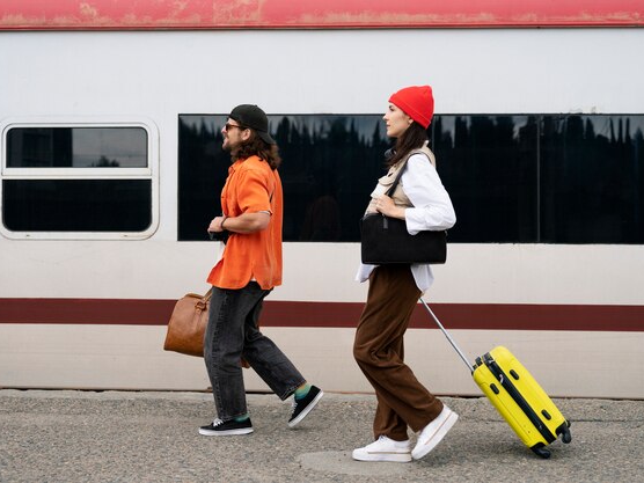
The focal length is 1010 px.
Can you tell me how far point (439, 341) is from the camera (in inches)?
237

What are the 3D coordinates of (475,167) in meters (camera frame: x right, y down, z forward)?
(0.92, -0.45, 6.06)

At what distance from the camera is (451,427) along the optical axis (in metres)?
5.13

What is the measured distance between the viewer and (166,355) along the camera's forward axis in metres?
6.17

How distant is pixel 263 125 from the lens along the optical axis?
5369 mm

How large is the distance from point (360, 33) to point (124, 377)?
8.33 ft

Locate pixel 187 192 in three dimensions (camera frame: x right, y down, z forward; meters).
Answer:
(-0.83, -0.30, 6.17)

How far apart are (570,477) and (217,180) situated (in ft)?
9.15

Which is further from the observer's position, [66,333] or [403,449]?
[66,333]

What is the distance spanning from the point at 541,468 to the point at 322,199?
2144mm

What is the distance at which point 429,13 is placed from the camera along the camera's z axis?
6016mm

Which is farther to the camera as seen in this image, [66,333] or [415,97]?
[66,333]

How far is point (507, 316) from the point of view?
600cm

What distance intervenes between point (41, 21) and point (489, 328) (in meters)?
3.31

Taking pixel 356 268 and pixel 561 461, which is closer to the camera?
pixel 561 461

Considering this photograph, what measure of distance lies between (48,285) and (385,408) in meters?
2.44

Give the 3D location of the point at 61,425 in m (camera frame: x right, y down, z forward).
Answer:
(-1.44, 1.02, 5.55)

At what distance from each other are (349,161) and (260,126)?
0.92 m

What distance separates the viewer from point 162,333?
6.15m

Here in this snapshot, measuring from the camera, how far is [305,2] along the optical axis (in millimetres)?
6062

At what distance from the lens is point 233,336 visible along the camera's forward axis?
528 centimetres
